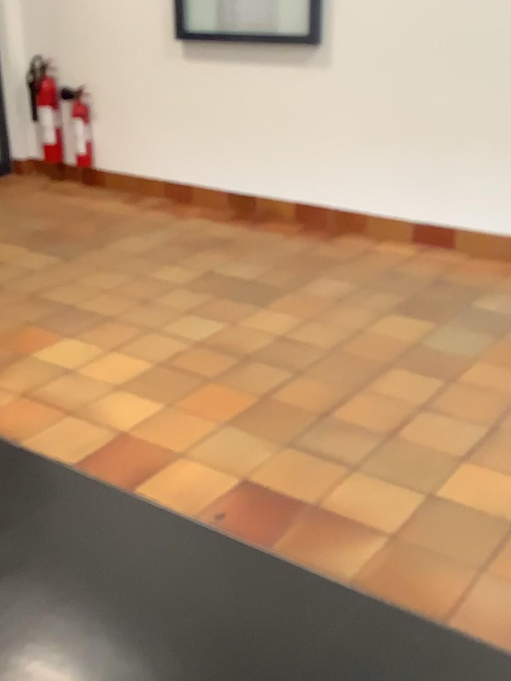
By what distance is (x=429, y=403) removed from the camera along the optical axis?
3.23 metres

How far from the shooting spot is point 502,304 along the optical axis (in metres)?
4.10

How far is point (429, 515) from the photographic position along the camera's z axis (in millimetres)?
2595

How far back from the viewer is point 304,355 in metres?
3.59

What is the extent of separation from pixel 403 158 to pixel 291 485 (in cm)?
263

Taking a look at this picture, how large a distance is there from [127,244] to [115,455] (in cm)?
217

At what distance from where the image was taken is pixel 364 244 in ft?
16.0

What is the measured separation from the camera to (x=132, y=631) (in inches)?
84.3

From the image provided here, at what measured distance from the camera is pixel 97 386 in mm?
3324

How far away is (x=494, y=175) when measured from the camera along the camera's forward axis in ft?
15.2

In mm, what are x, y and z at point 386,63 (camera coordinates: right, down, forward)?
(667, -1420, 4728)

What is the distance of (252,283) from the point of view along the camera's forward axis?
4343 millimetres

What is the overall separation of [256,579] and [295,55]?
3466 millimetres

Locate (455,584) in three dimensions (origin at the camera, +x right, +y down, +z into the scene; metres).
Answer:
(0.50, 0.61, 2.32)

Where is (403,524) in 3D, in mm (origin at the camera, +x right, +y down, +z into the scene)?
(410, 512, 2558)
